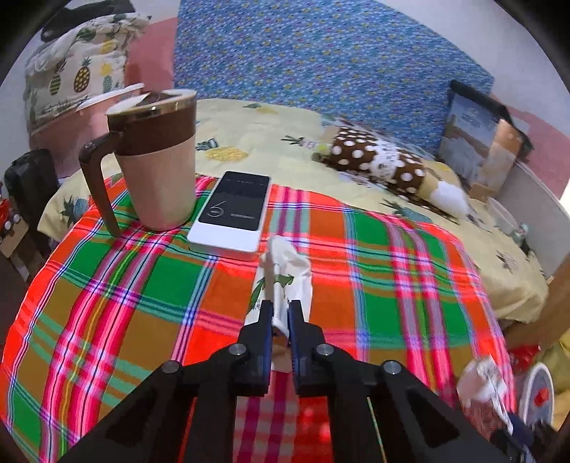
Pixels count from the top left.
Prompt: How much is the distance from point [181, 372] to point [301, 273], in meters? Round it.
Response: 0.10 m

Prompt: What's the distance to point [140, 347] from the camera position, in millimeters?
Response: 121 mm

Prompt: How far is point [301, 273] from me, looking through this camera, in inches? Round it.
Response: 6 in

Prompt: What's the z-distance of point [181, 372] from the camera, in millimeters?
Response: 63 mm

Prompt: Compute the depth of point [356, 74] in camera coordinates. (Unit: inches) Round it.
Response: 32 in

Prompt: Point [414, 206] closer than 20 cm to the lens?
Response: no

